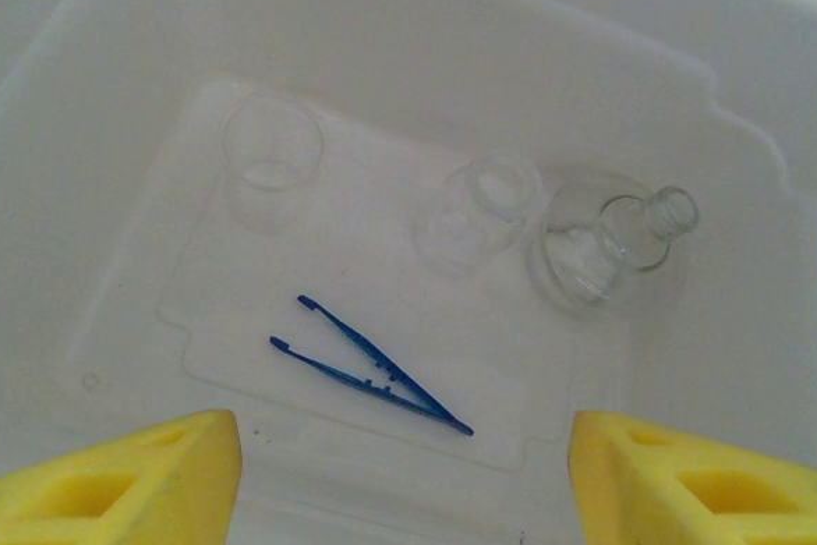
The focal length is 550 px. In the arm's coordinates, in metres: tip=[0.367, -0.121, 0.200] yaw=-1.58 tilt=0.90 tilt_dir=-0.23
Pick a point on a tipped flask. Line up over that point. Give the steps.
Tipped flask: pixel (611, 248)
Spot straight below the gripper: (299, 465)
Error right in the picture ≈ 0.151 m
Error up in the picture ≈ 0.104 m
Picture right, in the arm's axes = (cos(yaw), sin(yaw)) = (cos(-1.58), sin(-1.58)) = (-0.009, -1.000)
Picture up, in the arm's axes = (-sin(yaw), cos(yaw)) = (1.000, -0.009)
Move = error right · picture right + error up · picture up = 0.151 · (-0.009, -1.000) + 0.104 · (1.000, -0.009) = (0.103, -0.152) m
New position = tip + move = (0.367, -0.121) + (0.103, -0.152) = (0.470, -0.273) m
Length of the move = √(0.103² + (-0.152)²) = 0.184 m
Lined up to begin with (within 0.02 m)? 0.184 ≥ 0.02, so no
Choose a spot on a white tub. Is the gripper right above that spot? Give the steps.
White tub: pixel (743, 81)
Spot straight below the gripper: (299, 465)
Error right in the picture ≈ 0.161 m
Error up in the picture ≈ 0.145 m
Picture right, in the arm's axes = (cos(yaw), sin(yaw)) = (cos(-1.58), sin(-1.58)) = (-0.009, -1.000)
Picture up, in the arm's axes = (-sin(yaw), cos(yaw)) = (1.000, -0.009)
Move = error right · picture right + error up · picture up = 0.161 · (-0.009, -1.000) + 0.145 · (1.000, -0.009) = (0.144, -0.162) m
New position = tip + move = (0.367, -0.121) + (0.144, -0.162) = (0.511, -0.283) m
Length of the move = √(0.144² + (-0.162)²) = 0.217 m
Lined up (within 0.02 m)? 0.217 ≥ 0.02, so no
